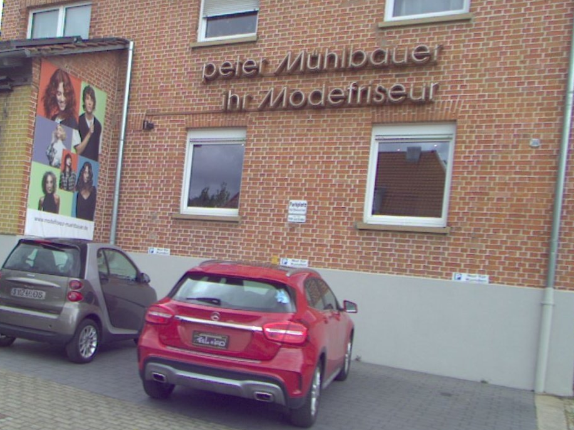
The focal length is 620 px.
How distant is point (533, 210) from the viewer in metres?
10.0

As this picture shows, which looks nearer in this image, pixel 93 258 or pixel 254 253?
pixel 93 258

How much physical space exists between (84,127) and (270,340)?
7734 millimetres

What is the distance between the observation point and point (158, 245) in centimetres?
1202

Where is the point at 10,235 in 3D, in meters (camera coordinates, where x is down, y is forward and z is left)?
(0.31, 10.10, 4.77)

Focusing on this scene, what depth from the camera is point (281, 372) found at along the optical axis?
5.47 meters

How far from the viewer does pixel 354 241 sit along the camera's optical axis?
10.8 meters

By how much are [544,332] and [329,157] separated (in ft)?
13.8

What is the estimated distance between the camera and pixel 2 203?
33.9ft

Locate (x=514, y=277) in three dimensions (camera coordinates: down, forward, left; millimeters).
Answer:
(935, 10011, -3300)

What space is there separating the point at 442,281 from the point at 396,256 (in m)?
0.79

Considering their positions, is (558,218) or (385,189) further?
(385,189)

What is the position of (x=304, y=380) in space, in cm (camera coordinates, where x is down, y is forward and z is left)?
(142, 555, -15)

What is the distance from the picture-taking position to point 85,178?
11.9 metres

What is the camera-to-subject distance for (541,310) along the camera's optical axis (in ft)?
32.2

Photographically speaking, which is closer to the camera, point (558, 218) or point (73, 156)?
point (558, 218)

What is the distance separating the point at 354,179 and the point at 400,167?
4.71 meters

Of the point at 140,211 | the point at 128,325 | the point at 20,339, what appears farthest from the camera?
the point at 140,211

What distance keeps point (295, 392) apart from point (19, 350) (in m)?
4.37

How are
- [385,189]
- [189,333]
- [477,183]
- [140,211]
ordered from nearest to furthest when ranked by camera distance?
[189,333] → [477,183] → [140,211] → [385,189]

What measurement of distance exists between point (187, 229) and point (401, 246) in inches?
155

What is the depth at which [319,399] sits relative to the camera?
20.3 feet

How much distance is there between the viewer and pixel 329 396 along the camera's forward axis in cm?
759
